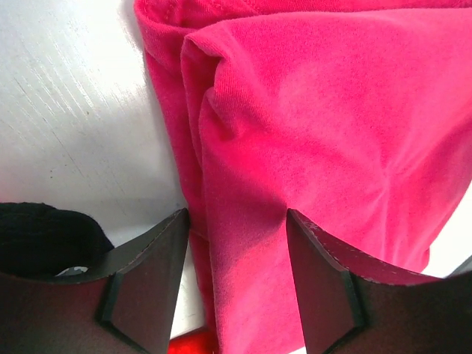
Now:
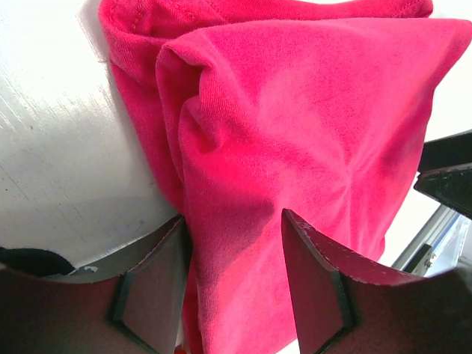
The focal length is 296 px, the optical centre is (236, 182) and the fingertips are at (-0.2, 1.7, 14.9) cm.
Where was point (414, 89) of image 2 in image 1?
[470, 87]
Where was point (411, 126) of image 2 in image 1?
[467, 129]
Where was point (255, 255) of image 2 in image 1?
[273, 247]
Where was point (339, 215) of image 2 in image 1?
[372, 218]
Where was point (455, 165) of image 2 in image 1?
out of view
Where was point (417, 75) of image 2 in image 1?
out of view
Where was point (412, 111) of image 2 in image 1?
[469, 112]
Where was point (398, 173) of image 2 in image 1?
[448, 179]
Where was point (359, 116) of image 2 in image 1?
[399, 114]
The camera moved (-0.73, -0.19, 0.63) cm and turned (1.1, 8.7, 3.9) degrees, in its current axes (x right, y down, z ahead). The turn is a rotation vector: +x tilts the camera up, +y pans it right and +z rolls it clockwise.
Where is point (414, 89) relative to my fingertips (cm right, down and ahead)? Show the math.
Match in image 1: (470, 87)
Lens distortion: small
Without the rotation = (470, 87) rotated by (-1.1, -8.7, -3.9) degrees = (397, 89)
Shift in x = 397 − 414 = -17 px
Pixels from centre = 397 − 236 = 161 px
Depth = (focal length × move right − pixels from centre × move ahead) ÷ shift = (296 × (-0.73) − 161 × 0.63) ÷ (-17) = (-216.08 − 101.43) ÷ (-17) = -317.51 ÷ (-17) = 18.7 cm
Right of the camera ≈ 11.5 cm
Down from the camera ≈ -6.0 cm
Offset = (right, down, depth) − fingertips = (11.5, -6.0, 18.7) − (-0.2, 1.7, 14.9) = (11.7, -7.7, 3.8) cm
Would the fingertips close on that exact spot? no
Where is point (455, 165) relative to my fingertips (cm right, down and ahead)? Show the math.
Match in image 1: out of view, so can't triangulate
Depth ≈ 25.6 cm
Right of the camera ≈ 19.3 cm
Down from the camera ≈ -1.5 cm
Offset = (right, down, depth) − fingertips = (19.3, -1.5, 25.6) − (-0.2, 1.7, 14.9) = (19.5, -3.2, 10.7) cm
Would the fingertips close on that exact spot? no
